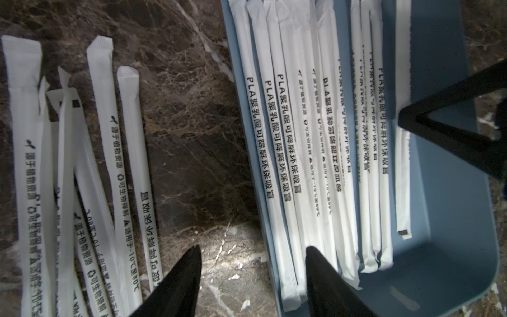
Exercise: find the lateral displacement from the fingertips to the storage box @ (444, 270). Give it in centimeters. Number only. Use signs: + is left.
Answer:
-17.3
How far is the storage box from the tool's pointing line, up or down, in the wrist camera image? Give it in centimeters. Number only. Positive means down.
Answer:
+6.9
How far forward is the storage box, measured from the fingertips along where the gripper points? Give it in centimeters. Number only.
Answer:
3.4
